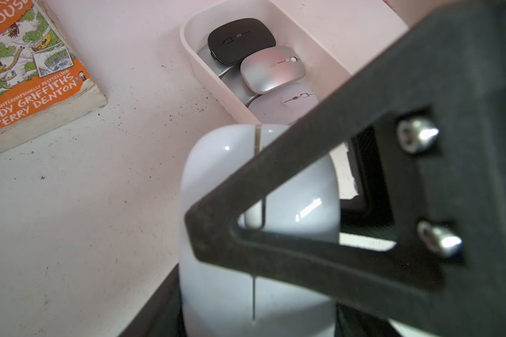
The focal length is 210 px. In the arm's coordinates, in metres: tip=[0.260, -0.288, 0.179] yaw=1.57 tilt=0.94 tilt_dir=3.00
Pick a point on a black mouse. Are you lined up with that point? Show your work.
Black mouse: at (241, 37)
Spot straight below the gripper: (240, 270)
Gap right in the image ≈ -0.017 m
Gap up in the image ≈ 0.284 m
Image right, in the arm's axes = (cos(yaw), sin(yaw)) = (cos(1.57), sin(1.57)) = (0.001, 1.000)
Image up, in the arm's axes = (-sin(yaw), cos(yaw)) = (-1.000, 0.001)
Move = gap right × image right + gap up × image up = -0.017 × (0.001, 1.000) + 0.284 × (-1.000, 0.001) = (-0.284, -0.017) m
New position = tip + move = (0.260, -0.288) + (-0.284, -0.017) = (-0.024, -0.305) m
Length of the move = √((-0.284)² + (-0.017)²) = 0.285 m
Lined up (within 0.02 m)? 0.285 ≥ 0.02, so no
